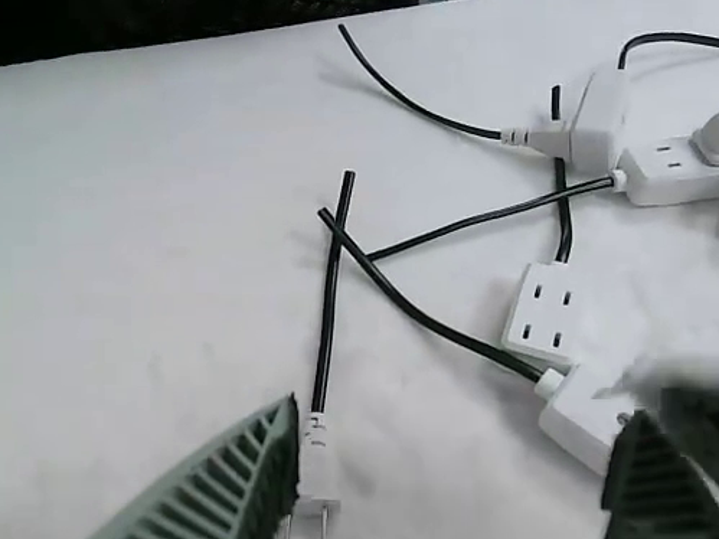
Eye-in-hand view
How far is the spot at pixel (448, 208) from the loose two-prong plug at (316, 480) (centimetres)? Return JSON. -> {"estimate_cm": 13.0}
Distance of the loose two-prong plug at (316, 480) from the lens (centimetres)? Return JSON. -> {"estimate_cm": 21.6}
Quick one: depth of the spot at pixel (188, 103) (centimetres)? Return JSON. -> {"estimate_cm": 31.9}
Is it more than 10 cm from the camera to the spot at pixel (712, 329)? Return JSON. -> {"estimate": true}
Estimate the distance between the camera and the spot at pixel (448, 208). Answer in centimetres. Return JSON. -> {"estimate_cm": 28.6}
